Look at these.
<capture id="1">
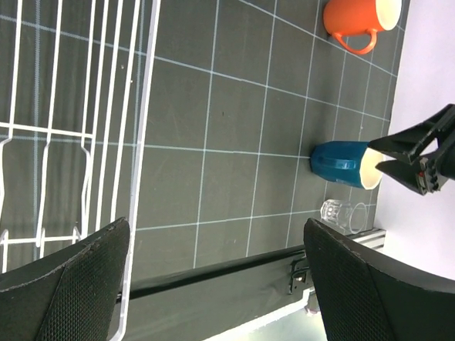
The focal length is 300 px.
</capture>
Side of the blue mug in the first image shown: right.
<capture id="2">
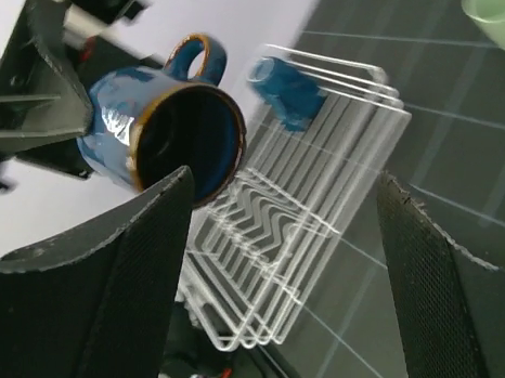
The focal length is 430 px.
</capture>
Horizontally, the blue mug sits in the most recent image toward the left.
